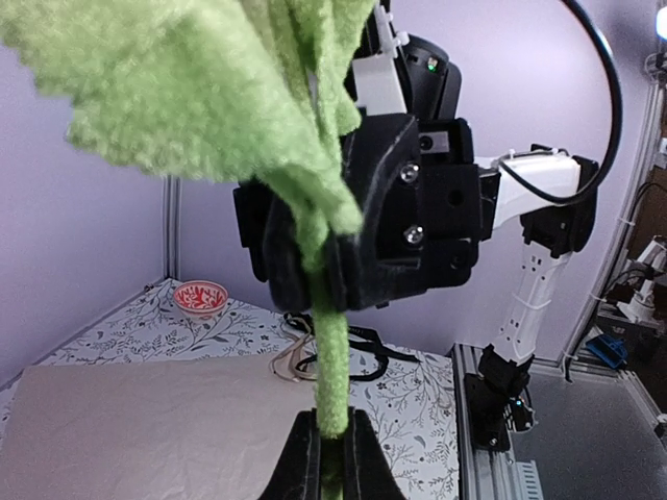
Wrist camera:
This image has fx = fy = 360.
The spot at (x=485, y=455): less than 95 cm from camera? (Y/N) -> Y
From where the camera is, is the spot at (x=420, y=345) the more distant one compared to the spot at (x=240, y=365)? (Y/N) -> Y
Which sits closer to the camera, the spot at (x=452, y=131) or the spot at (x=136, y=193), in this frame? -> spot at (x=452, y=131)
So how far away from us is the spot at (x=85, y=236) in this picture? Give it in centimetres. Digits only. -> 57.2
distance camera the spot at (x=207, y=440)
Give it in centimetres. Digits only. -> 42.7
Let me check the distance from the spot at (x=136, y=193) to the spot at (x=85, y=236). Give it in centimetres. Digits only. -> 16.4
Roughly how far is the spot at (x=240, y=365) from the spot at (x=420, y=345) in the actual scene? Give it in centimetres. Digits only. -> 41.9
